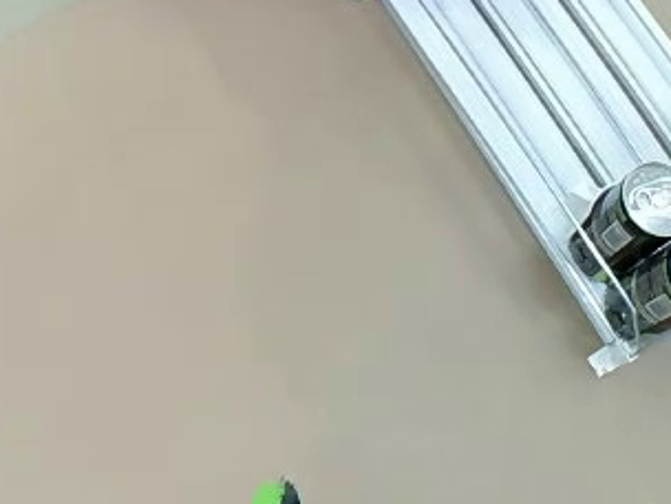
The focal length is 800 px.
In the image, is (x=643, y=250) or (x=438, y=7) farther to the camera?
(x=438, y=7)

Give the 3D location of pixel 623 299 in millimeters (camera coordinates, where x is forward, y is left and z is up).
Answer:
(521, -196, -32)

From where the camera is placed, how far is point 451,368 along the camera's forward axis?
0.566 m

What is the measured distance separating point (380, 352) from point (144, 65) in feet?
0.957

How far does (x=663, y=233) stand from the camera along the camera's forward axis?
0.469m

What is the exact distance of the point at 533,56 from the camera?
2.082 ft

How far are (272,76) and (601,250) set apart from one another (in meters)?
0.286

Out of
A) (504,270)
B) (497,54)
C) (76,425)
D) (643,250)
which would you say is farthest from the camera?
(497,54)

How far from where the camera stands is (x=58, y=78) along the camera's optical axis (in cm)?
61.1

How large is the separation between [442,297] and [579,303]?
0.107 metres

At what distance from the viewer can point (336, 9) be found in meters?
0.642

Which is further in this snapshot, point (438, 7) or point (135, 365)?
point (438, 7)

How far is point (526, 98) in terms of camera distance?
0.623 meters

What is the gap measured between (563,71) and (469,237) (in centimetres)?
16.9

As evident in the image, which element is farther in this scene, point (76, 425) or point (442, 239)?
point (442, 239)

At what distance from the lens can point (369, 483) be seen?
54.1 centimetres

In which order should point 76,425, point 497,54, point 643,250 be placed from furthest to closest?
point 497,54 → point 76,425 → point 643,250

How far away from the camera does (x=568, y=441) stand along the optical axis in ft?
1.825

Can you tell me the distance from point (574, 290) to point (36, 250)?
0.406 metres

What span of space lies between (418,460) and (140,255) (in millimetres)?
248

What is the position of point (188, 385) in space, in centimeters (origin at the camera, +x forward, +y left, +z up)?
(55.3, 10.5, -9.3)

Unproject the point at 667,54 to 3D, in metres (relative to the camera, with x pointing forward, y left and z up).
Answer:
(0.647, -0.288, 0.177)

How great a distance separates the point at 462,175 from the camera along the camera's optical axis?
608 mm
